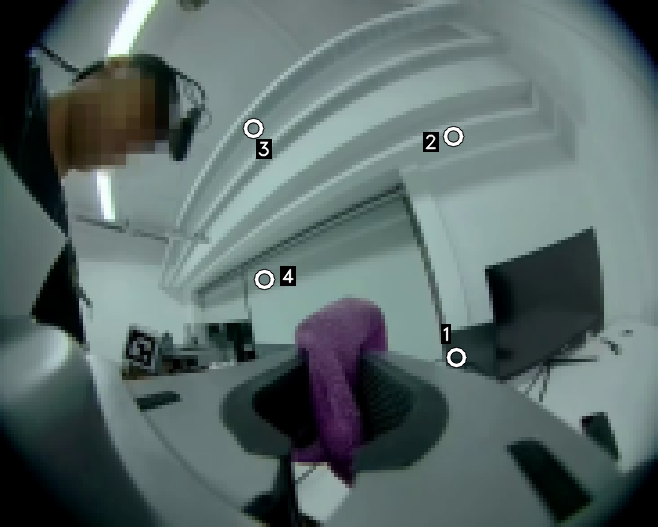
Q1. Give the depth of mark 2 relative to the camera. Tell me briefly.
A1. Somewhere near 22.4 inches.

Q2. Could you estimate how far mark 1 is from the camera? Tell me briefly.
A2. 18.6 inches or so.

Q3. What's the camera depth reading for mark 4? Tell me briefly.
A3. Close to 60.7 inches.

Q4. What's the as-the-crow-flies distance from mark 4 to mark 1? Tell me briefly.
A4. About 61.2 inches, straight-line.

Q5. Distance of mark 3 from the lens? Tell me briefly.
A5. Estimated at 22.9 inches.

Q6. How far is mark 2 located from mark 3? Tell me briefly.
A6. Somewhere around 37.9 inches.

